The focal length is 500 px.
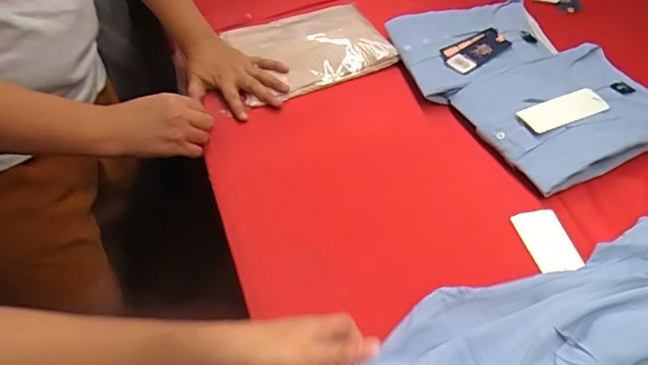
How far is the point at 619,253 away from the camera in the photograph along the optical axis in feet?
1.675

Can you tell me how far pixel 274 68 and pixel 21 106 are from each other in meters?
0.368

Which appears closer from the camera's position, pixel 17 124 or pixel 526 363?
pixel 526 363

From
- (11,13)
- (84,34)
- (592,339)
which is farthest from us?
(84,34)

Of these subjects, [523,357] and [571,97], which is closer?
[523,357]

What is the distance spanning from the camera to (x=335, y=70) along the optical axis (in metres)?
0.812

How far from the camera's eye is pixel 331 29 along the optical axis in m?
0.871

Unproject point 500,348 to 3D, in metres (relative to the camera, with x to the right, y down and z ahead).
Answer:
(0.167, 0.157, 0.458)

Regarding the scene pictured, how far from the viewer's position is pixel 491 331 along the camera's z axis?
0.467 metres

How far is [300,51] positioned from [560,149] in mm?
452

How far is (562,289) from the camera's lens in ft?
1.584

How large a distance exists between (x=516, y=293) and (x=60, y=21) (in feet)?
2.258

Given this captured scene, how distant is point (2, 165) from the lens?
0.722m

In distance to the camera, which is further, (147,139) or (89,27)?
(89,27)

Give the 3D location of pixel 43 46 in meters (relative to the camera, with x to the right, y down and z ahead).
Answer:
(-0.374, -0.181, 0.690)

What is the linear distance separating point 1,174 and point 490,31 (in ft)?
2.515

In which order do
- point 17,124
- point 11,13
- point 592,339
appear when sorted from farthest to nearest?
point 11,13 > point 17,124 > point 592,339

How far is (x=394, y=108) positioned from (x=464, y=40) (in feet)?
0.507

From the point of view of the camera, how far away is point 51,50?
2.334 feet

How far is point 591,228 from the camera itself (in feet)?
1.912

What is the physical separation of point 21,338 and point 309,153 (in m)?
0.486

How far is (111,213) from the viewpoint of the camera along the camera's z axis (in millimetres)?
1060

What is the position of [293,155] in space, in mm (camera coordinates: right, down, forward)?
(-47, -42, 770)
